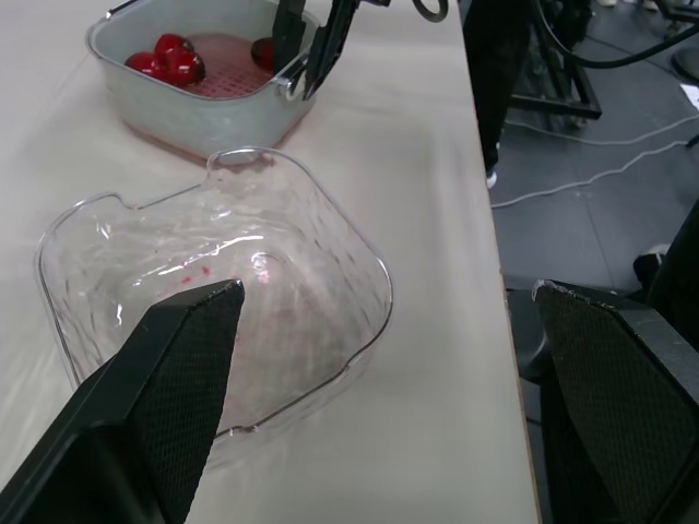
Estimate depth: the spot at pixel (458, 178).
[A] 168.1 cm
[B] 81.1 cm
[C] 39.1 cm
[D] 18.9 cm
C
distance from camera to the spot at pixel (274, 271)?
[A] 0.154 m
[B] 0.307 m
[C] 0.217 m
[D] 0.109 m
B
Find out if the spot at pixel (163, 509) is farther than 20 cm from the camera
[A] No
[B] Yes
A
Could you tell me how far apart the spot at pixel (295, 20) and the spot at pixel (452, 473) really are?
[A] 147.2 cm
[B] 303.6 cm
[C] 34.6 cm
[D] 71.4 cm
C
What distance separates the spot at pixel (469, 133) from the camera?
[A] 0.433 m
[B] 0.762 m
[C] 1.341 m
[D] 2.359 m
A
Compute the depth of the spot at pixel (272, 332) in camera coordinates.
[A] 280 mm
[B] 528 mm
A
